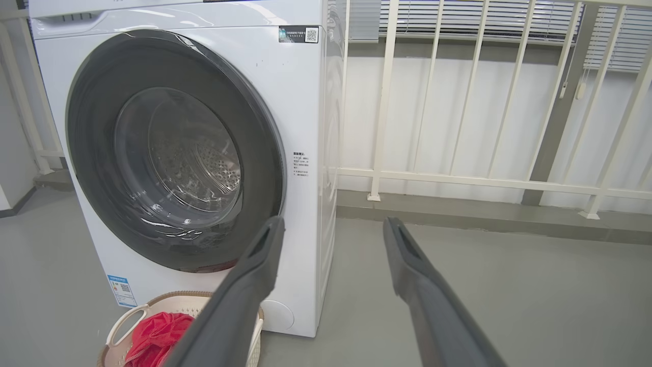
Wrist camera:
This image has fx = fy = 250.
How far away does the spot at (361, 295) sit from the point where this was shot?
About 33.4 in.
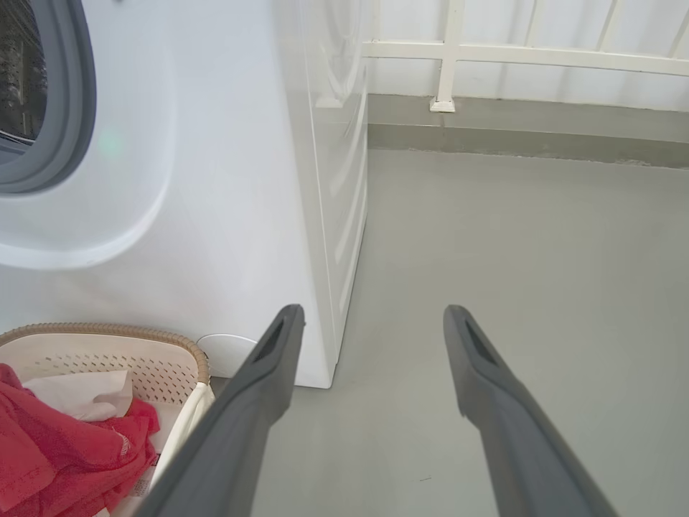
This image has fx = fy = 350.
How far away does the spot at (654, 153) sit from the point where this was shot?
About 37.1 in.
